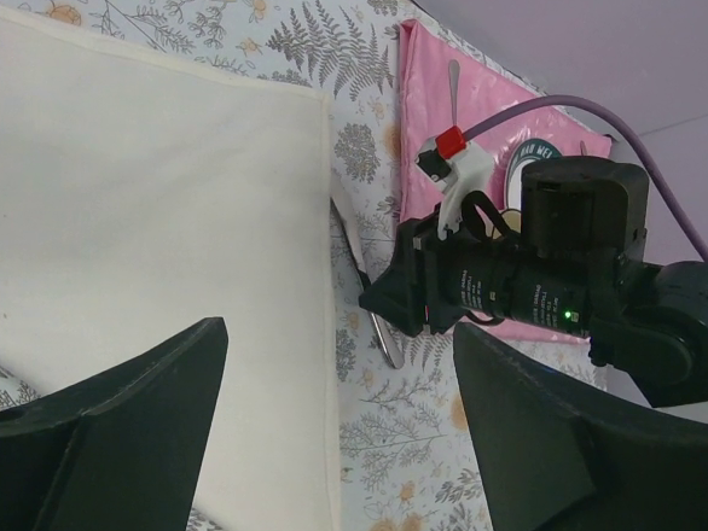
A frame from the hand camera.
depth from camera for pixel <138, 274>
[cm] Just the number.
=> 33.9
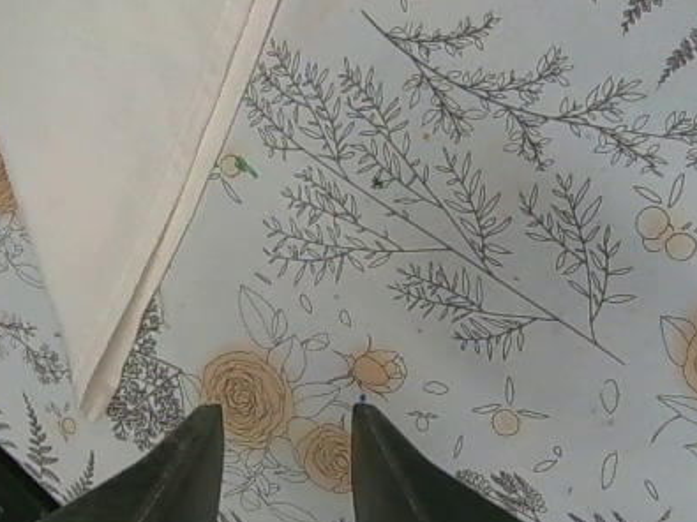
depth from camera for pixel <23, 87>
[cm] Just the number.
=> 27.8
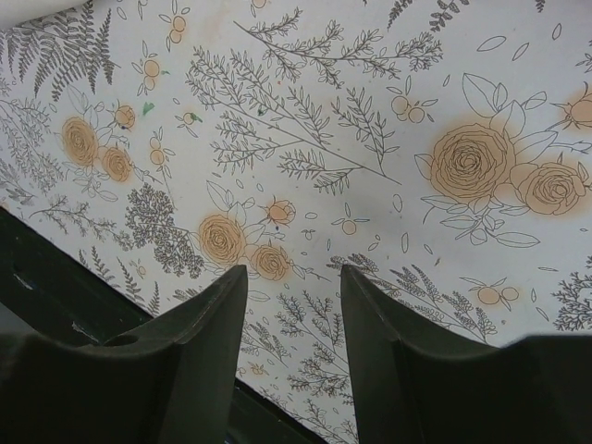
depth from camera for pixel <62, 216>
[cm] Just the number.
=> 33.0
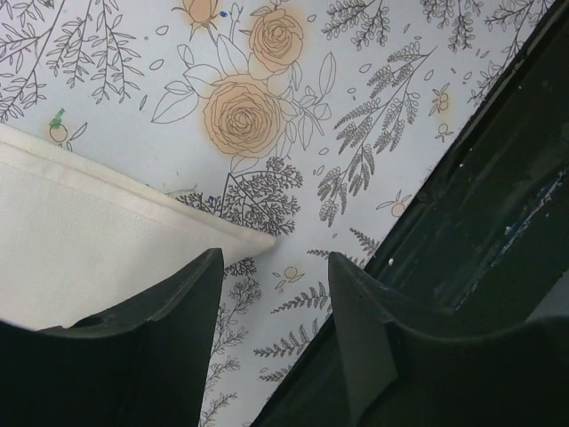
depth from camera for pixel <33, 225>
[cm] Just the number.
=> 17.5
